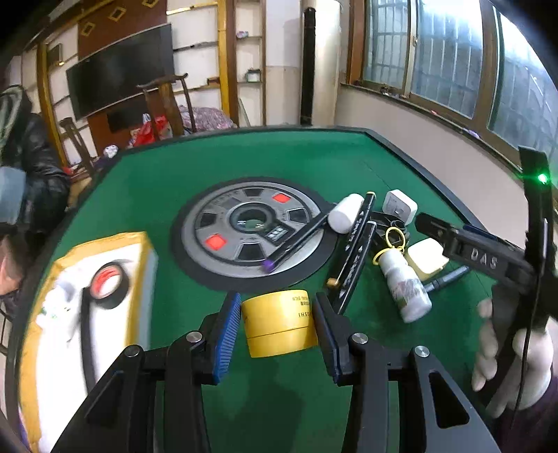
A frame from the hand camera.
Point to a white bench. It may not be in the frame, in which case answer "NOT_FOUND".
NOT_FOUND

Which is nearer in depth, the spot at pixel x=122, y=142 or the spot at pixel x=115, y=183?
spot at pixel x=115, y=183

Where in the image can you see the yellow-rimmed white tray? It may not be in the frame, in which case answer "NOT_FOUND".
x=138, y=244

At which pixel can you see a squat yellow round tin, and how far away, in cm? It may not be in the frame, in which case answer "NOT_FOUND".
x=279, y=322, 9.9cm

